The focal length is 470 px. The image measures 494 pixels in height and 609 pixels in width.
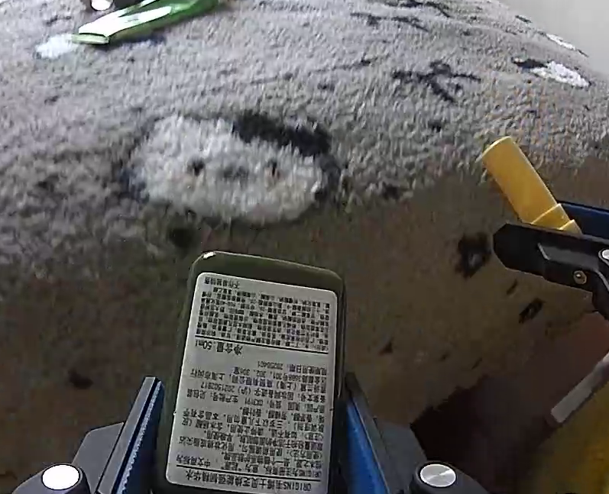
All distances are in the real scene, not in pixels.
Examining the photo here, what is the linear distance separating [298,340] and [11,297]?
11.0cm

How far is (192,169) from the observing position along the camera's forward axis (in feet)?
0.63

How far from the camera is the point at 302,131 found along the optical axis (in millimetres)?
225

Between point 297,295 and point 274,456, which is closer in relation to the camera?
point 274,456

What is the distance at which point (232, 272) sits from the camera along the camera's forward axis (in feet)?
0.37

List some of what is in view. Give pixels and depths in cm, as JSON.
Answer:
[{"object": "yellow tube", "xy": [526, 182], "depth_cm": 16.7}, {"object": "dark green bottle", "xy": [260, 381], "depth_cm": 10.0}]

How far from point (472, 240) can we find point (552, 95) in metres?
0.20

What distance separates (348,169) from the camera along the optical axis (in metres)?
0.22

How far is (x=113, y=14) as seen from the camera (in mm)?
319

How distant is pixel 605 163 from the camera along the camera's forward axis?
0.31 metres

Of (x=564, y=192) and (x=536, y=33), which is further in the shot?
(x=536, y=33)

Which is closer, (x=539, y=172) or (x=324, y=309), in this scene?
(x=324, y=309)

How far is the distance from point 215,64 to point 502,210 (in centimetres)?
19.2

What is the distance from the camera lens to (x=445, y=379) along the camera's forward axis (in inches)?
12.26

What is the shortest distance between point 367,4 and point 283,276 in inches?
17.51

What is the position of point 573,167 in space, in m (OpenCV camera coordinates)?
(0.186, -0.056, 0.283)

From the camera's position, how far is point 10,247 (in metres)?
0.15

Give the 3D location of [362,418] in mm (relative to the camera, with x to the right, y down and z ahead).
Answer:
(13, 37, 97)
